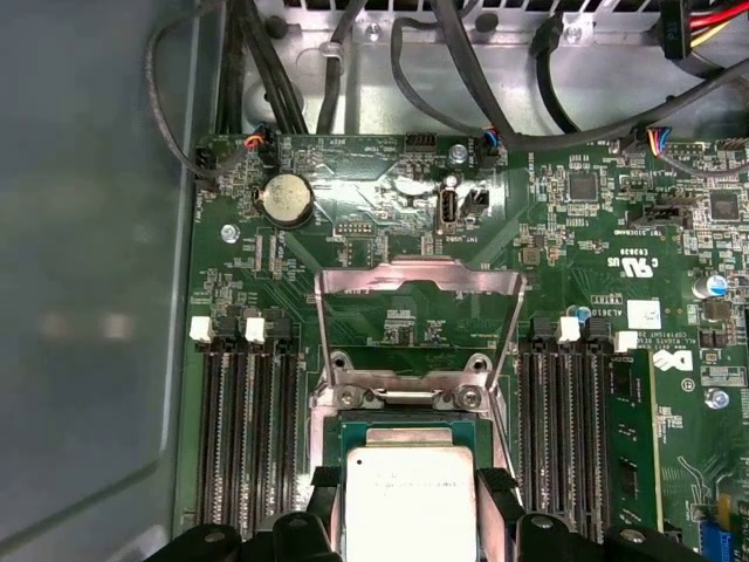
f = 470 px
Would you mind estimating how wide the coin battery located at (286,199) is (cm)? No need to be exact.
2 centimeters.
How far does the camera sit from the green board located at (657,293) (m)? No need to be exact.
0.19 meters.
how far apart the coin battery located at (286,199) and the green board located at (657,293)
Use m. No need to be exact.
0.15 meters.
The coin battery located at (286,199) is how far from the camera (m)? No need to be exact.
0.19 meters.
